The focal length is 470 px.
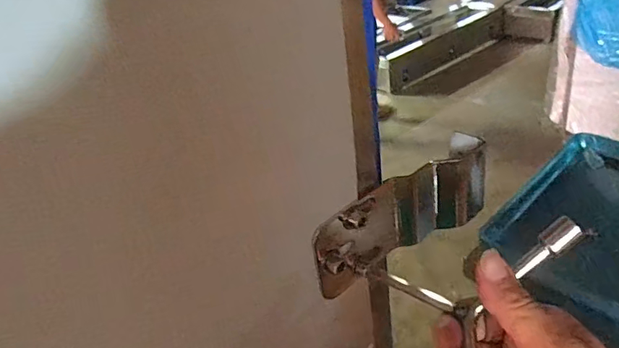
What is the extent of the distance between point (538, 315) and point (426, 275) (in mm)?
2067

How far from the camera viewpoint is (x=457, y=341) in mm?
248

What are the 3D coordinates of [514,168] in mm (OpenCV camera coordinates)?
(1160, -34, 2616)

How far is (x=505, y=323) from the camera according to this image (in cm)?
23.5

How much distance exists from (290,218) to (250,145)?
52 millimetres

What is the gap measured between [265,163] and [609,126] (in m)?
2.477

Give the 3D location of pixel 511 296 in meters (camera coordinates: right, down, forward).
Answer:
(0.102, 0.061, 0.237)

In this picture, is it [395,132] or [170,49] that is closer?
[170,49]

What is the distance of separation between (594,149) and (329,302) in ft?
4.162

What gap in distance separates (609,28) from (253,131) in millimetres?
2350

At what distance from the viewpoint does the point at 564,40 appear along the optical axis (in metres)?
2.285

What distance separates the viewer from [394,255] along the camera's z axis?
221.3cm

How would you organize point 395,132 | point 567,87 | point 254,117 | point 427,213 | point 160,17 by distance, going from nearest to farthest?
point 160,17 → point 254,117 → point 427,213 → point 567,87 → point 395,132

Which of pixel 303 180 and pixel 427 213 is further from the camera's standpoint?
pixel 427 213

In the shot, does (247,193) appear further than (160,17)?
Yes

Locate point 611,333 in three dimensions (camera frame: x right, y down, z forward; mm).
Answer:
(580, 306, 901)

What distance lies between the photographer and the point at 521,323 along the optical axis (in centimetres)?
22.8

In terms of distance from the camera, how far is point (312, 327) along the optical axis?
295mm

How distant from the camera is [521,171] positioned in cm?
261.1

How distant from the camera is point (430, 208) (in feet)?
1.067

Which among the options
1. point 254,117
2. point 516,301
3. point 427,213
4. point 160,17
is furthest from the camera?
point 427,213

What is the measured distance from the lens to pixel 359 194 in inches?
11.32

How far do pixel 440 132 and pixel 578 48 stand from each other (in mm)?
885
